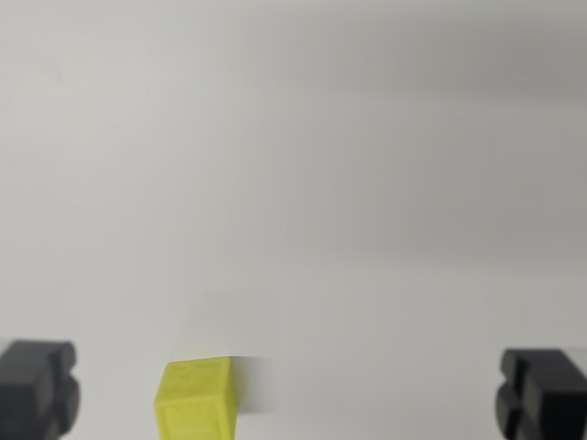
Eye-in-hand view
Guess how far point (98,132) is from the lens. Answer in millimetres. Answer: Approximately 401 millimetres.
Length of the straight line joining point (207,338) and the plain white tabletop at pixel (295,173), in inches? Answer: It's about 6.3 inches.
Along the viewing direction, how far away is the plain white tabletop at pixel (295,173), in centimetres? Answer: Maybe 41.5 centimetres.
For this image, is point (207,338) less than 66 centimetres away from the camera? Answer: yes
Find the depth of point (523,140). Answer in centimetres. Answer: Close to 41.2 centimetres.
